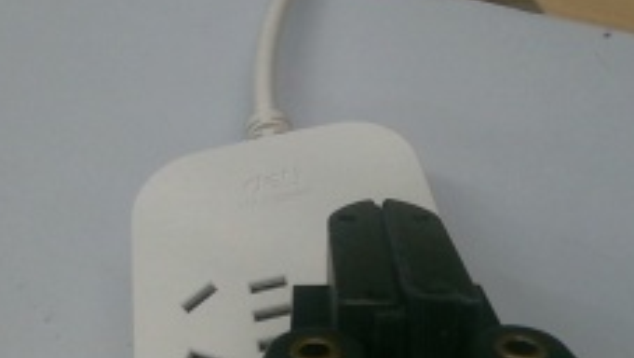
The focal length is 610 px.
[INFO] the surface at column 96, row 57 camera distance: 21.3 cm.
[INFO] the surface at column 280, row 216 range from camera: 13.1 cm.
[INFO] depth at the surface at column 462, row 180: 17.0 cm.
[INFO] spatial distance the surface at column 403, row 79 to the surface at column 462, row 180: 4.2 cm.
[INFO] camera-to-surface at column 20, row 23 distance: 22.7 cm.
